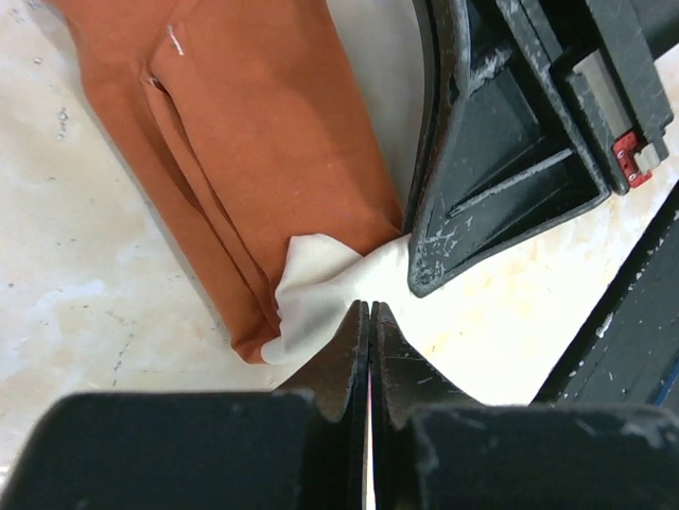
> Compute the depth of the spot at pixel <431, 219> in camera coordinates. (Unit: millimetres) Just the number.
168
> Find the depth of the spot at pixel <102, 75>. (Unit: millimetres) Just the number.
160
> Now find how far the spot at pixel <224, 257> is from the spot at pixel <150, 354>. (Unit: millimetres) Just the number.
43
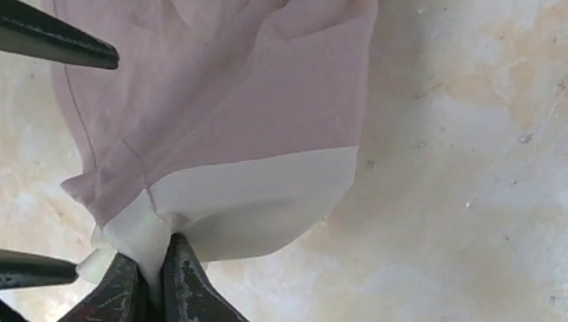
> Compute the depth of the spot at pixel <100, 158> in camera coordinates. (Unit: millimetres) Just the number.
258
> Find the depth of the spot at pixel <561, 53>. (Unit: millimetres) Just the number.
207
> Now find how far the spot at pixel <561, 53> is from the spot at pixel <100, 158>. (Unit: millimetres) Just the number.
178
